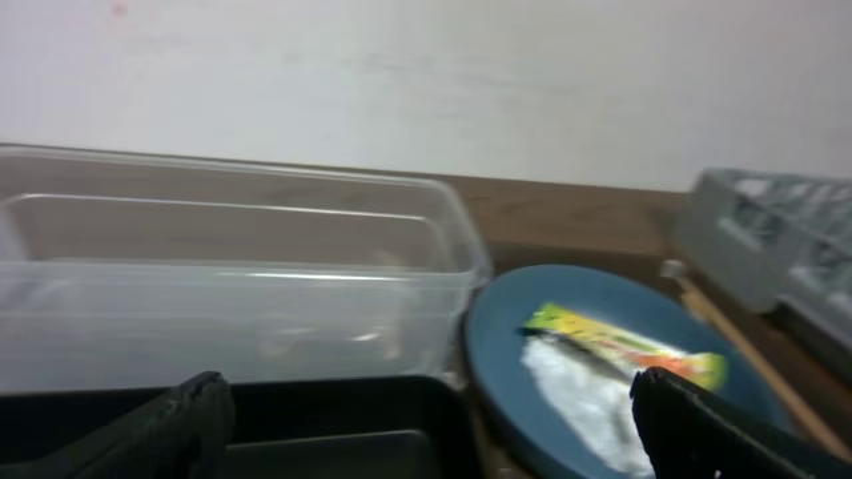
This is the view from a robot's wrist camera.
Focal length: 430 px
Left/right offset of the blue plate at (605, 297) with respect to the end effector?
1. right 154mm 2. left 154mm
1
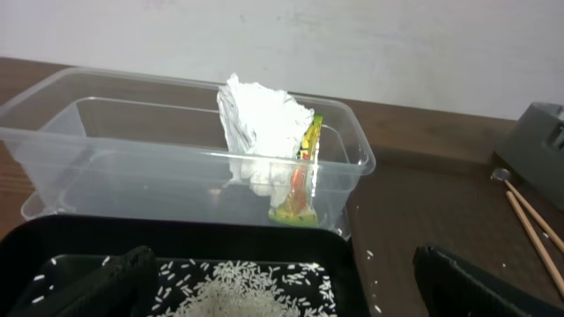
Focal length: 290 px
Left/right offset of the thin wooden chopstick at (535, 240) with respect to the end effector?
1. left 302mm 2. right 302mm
2
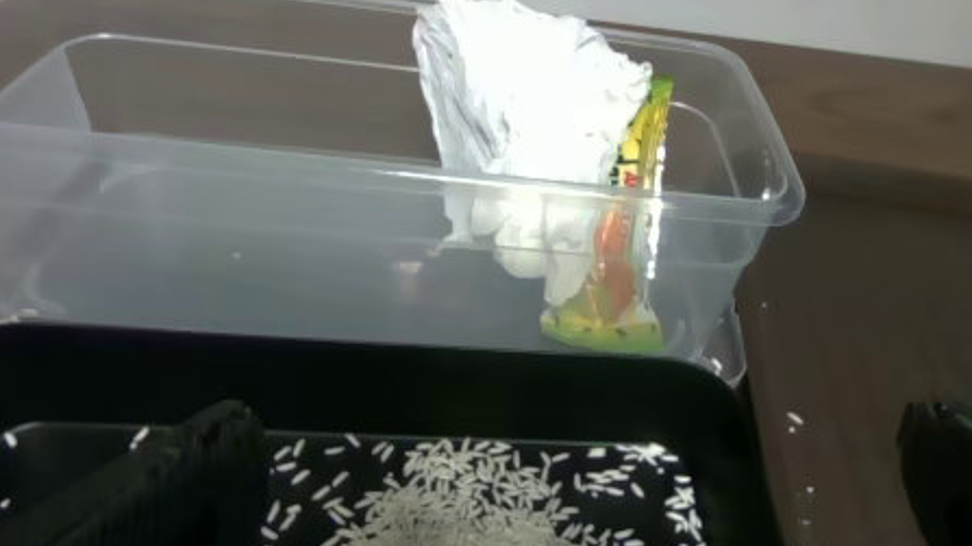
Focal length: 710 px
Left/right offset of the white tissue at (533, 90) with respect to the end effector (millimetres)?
left 20mm
